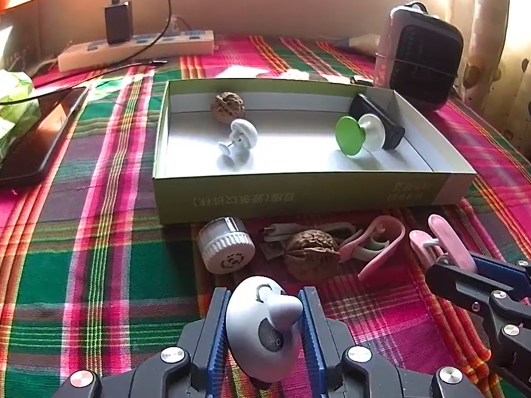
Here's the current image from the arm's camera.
Q: If this photo were flipped left to right, would the phone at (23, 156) appear to the left or right of the white bottle cap at (227, 248)?
A: Right.
Q: If the phone tows the white bottle cap at (227, 248) behind it, which way is the pair heading in the image, left or right?
A: Left.
Q: Which wording, closer to or farther from, turns 'the white bottle cap at (227, 248) is ___ the lens than the round white gadget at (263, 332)' into a correct statement?
A: Farther from.
Q: To bring the camera into contact with one of the round white gadget or the white bottle cap at (227, 248), which needs more travel?
A: The white bottle cap.
Q: In a top-to-bottom list of what's in the photo, would the phone be placed ahead of the round white gadget?
A: Yes.
